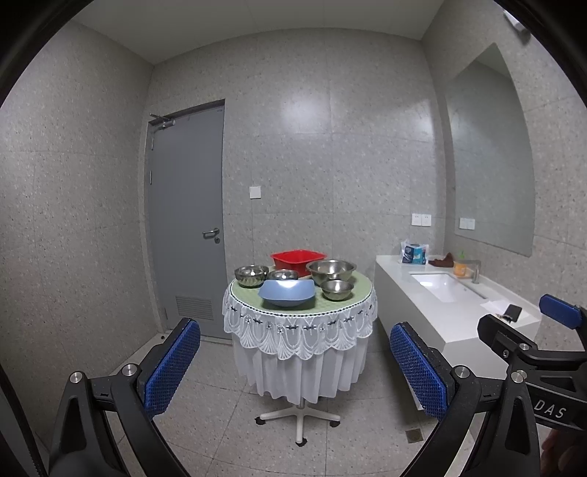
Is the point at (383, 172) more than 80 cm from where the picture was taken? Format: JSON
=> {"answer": true}
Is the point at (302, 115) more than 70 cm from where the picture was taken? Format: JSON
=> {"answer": true}
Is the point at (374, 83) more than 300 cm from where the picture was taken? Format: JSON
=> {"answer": false}
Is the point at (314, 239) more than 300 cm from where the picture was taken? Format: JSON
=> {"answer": false}
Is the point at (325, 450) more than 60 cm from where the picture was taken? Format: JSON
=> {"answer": true}
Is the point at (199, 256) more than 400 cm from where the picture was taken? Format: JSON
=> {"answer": false}
